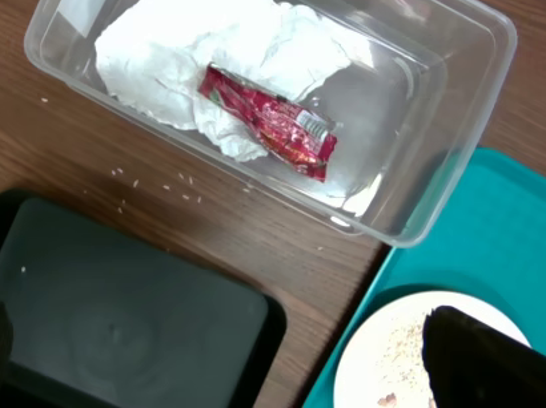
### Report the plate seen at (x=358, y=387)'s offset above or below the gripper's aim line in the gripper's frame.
Down 27.8 centimetres.

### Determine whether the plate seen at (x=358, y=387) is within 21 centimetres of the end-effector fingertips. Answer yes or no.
No.

